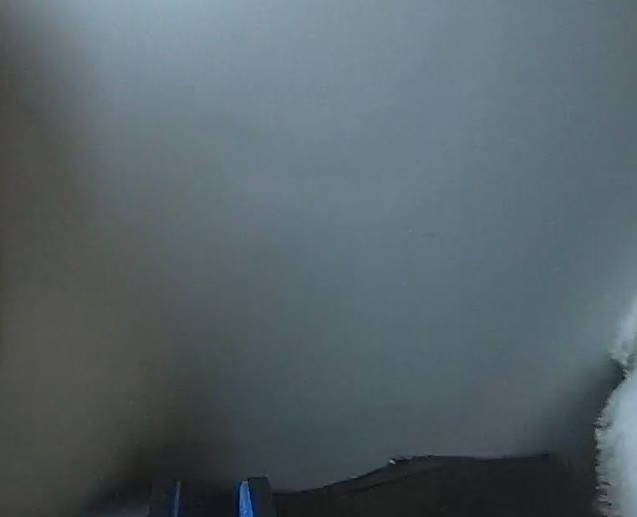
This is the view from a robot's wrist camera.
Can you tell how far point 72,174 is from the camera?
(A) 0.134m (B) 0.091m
A
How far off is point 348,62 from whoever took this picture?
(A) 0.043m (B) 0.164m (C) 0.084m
B
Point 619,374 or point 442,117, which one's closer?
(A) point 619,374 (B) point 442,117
B
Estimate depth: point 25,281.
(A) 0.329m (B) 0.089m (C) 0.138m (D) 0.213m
C
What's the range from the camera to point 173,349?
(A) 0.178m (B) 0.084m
A
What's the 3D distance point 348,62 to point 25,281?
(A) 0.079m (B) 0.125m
B
